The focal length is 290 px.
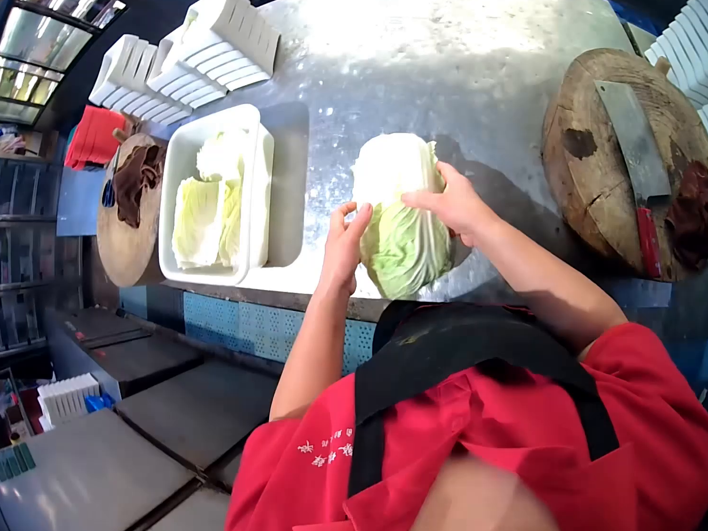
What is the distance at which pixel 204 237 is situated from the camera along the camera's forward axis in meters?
0.53

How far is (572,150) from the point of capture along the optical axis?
30.1 cm

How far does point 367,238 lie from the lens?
39.1cm

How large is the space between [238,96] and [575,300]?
0.77 metres

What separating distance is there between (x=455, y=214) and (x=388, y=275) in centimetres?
12.4

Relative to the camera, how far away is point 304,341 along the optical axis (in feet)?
1.16

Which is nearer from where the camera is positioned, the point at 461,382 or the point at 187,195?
the point at 461,382

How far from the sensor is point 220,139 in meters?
0.53

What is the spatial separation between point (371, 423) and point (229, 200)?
18.79 inches

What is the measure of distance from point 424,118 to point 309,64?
293 mm

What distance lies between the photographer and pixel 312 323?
351 millimetres

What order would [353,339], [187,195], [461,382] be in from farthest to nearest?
[353,339], [187,195], [461,382]

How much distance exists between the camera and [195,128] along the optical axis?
51.9 centimetres

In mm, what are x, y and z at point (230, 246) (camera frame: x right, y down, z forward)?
(-246, -37, 544)

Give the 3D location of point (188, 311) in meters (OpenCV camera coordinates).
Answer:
(-1.070, 0.290, 1.655)

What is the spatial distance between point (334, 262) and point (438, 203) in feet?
0.47

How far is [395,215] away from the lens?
37.4 cm

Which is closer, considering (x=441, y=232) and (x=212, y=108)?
(x=441, y=232)

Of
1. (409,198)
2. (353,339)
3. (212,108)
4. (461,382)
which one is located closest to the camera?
(461,382)

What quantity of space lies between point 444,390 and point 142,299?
2336mm

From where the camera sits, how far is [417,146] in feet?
1.24

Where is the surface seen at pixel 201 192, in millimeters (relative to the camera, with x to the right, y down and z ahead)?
(-307, -146, 517)

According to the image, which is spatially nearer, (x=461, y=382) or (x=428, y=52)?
(x=461, y=382)
